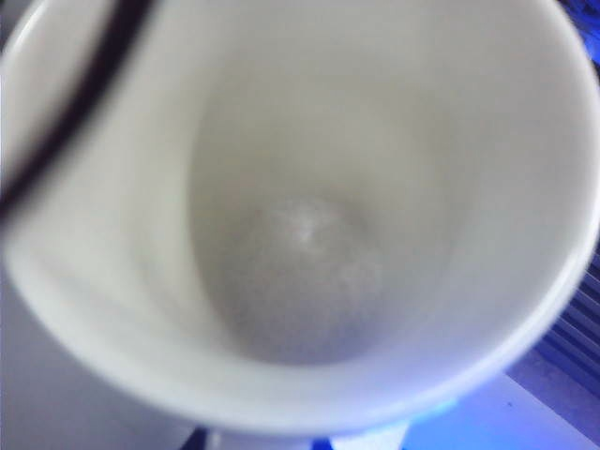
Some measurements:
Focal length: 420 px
Q: Report the depth value at the spot at pixel (501,415). A rough figure will do.
A: I'd estimate 0.95 m.
Q: Depth estimate for the spot at pixel (517,410), please. A rough figure will do.
A: I'd say 0.97 m.
Q: Tell me the distance from the viewpoint to the spot at pixel (565,323). A rough figure will do.
A: Close to 0.98 m.
Q: Tell me the distance between the spot at pixel (546,433) and the spot at pixel (582,323). A rough figure will do.
A: approx 0.25 m
